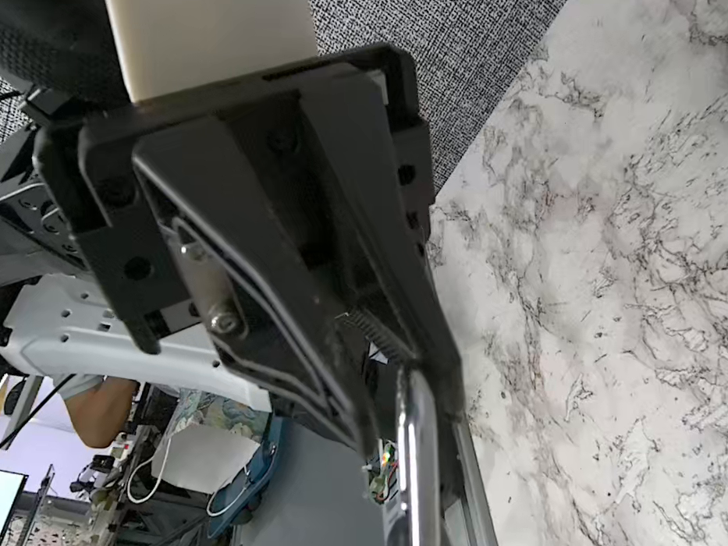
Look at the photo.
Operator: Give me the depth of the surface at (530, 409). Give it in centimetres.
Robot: 36.1
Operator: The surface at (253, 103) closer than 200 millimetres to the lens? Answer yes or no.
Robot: yes
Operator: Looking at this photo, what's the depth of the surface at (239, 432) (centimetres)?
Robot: 84.4
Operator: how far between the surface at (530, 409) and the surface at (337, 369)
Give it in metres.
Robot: 0.305
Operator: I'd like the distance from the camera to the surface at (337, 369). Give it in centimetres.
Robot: 9.4
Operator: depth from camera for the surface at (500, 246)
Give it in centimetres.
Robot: 48.0
